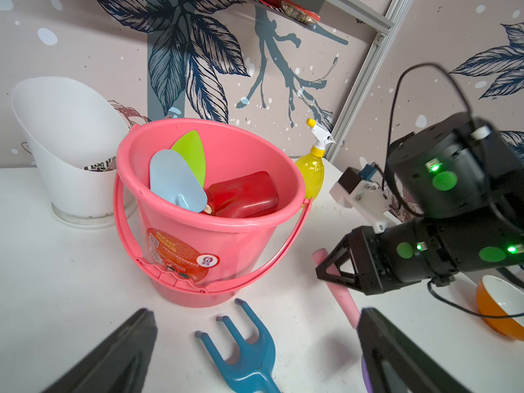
Prompt: Check: the pink bucket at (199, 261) lies to the left of the end effector?
Response: yes

Prompt: From where this photo was taken, how far away is the pink bucket, in inches?
Response: roughly 8.7 inches

Prompt: what's the forward distance to the blue fork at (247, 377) from the fingertips along the gripper's axis
Measure in inches.
Response: roughly 2.6 inches

Prompt: State the up/down offset of the blue fork from the gripper's pointing line in the gripper frame. Measure in inches.
Response: down 7.4 inches

Prompt: In order to align with the blue fork, should the arm translate left or right?
Response: left

